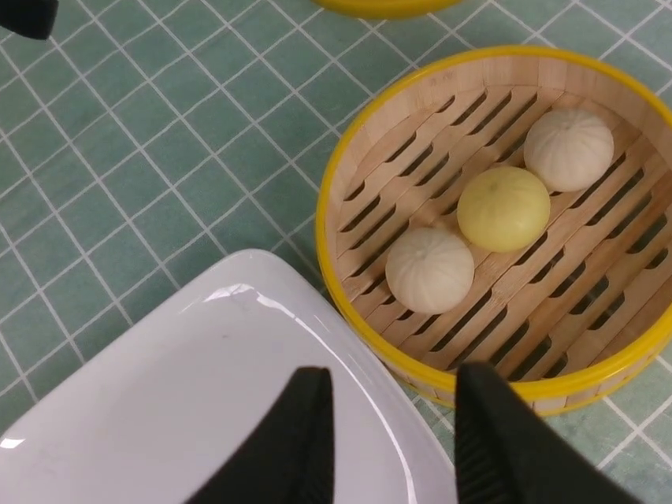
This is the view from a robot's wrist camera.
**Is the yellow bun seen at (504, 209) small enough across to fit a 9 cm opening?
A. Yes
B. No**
A

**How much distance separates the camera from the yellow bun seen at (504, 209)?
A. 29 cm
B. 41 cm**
B

